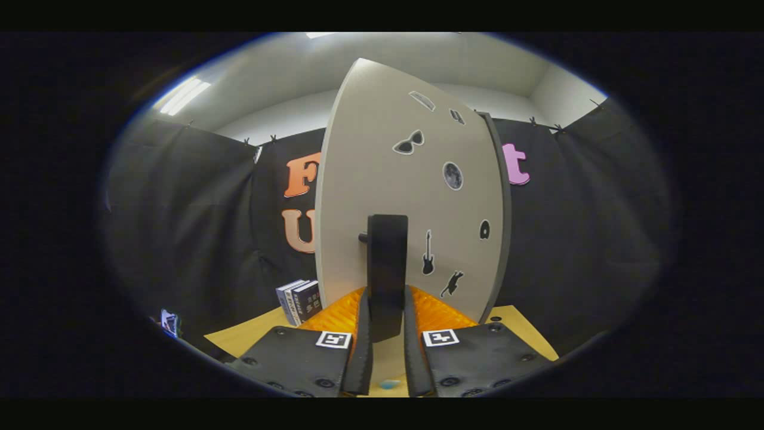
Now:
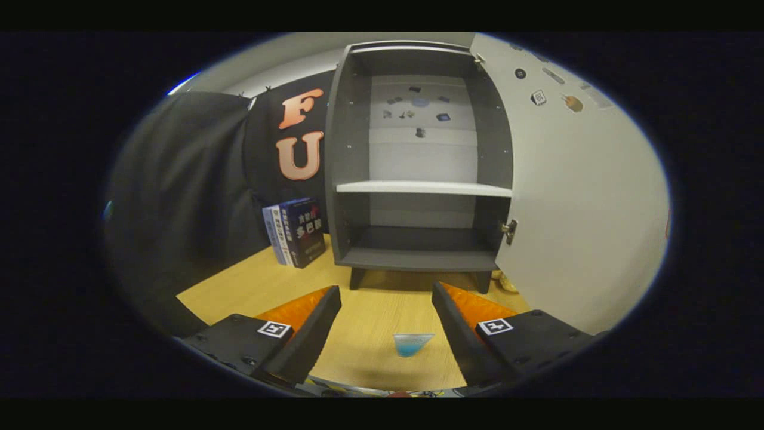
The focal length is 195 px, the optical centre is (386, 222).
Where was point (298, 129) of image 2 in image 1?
[302, 201]
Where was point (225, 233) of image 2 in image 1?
[234, 287]
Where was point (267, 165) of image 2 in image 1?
[273, 226]
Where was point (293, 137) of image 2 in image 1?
[298, 209]
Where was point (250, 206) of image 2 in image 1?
[258, 266]
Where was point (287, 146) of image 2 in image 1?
[293, 217]
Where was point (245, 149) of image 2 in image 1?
[253, 210]
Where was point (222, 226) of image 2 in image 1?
[231, 280]
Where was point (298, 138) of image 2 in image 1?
[303, 213]
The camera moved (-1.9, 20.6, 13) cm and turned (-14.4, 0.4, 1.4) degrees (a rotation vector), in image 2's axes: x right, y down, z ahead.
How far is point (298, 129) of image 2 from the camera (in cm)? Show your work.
In image 1: (302, 201)
Lens distortion: too large to triangulate
Estimated depth: about 91.2 cm
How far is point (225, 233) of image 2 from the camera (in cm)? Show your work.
In image 1: (234, 287)
Lens distortion: too large to triangulate
Estimated depth: about 99.1 cm
